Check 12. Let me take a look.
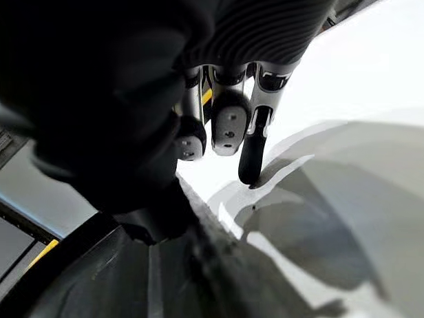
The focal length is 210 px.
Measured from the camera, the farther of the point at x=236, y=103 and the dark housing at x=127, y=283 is the point at x=236, y=103.
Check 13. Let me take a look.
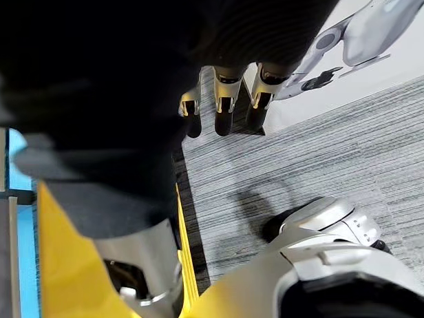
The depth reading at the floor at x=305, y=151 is 53 cm.
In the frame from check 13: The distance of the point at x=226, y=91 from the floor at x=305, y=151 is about 46 cm.
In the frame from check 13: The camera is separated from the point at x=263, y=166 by 57 cm.
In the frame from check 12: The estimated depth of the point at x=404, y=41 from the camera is 15 cm.
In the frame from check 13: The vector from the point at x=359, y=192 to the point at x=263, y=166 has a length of 22 cm.
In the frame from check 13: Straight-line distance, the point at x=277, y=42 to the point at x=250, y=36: 1 cm.
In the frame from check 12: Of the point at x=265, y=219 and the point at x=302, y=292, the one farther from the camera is the point at x=265, y=219.
